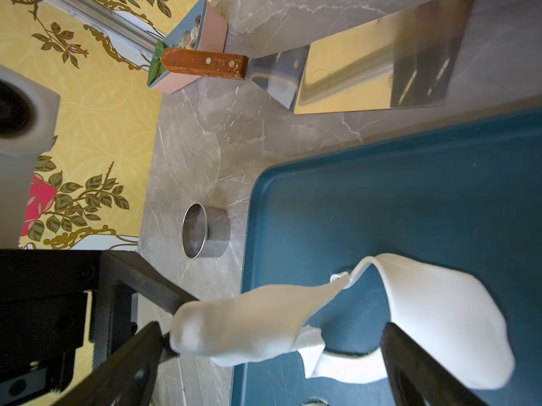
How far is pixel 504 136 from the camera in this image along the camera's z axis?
124 millimetres

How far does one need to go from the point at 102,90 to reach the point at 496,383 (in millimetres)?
781

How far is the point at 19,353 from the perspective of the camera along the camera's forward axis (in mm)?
107

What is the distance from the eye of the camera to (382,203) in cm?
16.5

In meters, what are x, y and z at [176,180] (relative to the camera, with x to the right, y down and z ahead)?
(-0.187, -0.042, 0.452)

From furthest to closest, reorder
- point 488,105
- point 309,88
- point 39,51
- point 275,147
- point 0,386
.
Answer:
point 39,51
point 275,147
point 309,88
point 488,105
point 0,386

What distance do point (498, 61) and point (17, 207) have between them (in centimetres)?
26.8

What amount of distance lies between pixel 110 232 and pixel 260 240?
0.527 metres

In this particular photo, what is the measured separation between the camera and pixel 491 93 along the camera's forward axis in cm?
13.5

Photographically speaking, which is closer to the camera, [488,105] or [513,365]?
[513,365]

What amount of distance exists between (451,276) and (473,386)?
5.0 cm

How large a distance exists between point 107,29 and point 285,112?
60.3cm

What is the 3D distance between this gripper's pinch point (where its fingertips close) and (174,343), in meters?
0.043

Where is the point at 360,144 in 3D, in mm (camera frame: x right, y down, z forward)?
(68, -41, 176)

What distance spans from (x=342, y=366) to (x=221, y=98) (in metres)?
0.361

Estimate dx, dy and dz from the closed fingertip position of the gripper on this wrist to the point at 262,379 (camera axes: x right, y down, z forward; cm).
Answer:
(-0.8, 10.7, 12.3)

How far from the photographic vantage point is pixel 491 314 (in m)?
0.116

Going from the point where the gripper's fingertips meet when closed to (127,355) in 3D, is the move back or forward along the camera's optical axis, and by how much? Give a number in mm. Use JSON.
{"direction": "back", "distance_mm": 21}

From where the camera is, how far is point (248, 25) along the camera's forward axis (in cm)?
34.2

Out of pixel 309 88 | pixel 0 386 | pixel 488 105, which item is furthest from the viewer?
pixel 309 88

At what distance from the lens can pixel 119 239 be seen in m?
0.598

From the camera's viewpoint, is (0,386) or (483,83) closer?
(0,386)

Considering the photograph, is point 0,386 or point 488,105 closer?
point 0,386

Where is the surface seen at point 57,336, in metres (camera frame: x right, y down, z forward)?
(-0.115, 0.067, 0.120)

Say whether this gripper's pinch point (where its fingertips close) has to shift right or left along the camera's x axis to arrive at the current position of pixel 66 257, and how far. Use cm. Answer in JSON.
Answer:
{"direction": "left", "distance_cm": 10.8}

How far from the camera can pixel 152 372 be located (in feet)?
0.292

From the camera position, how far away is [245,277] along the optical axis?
0.811 ft
